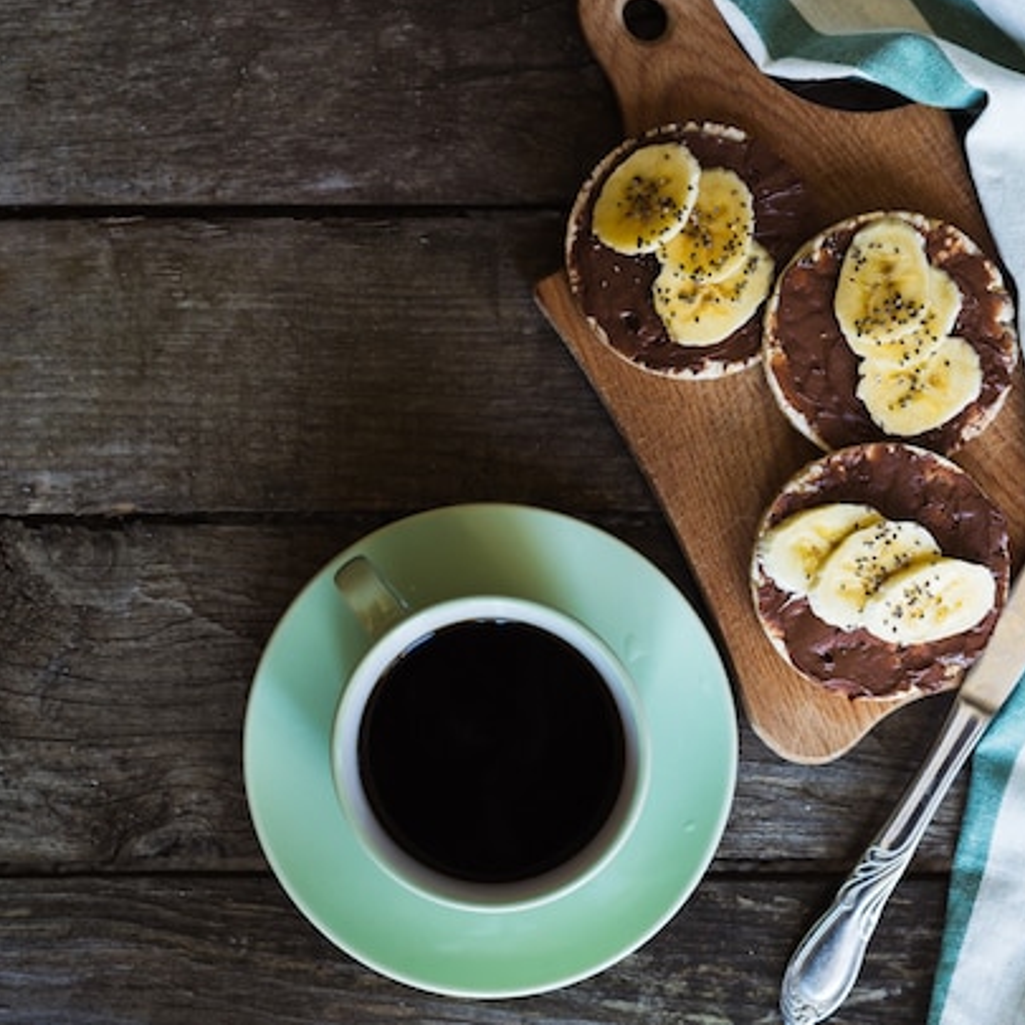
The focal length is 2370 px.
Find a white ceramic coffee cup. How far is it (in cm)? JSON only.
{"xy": [380, 661], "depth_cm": 70.1}
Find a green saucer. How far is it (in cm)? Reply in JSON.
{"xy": [669, 732], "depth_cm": 75.1}
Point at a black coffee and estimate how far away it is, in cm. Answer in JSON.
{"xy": [492, 750], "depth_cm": 72.1}
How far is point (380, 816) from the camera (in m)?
0.715
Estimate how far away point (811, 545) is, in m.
0.742
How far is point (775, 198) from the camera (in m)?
0.758
